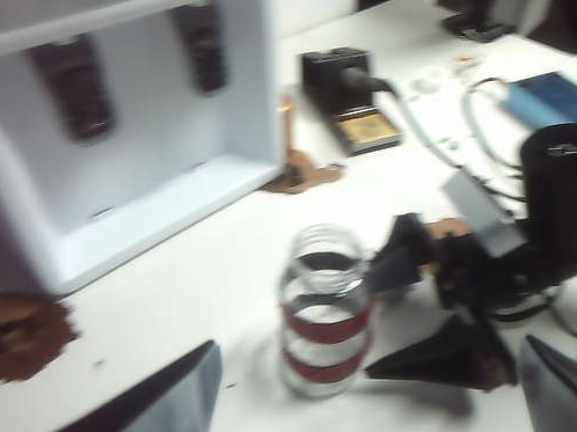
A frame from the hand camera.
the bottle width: 6 cm.
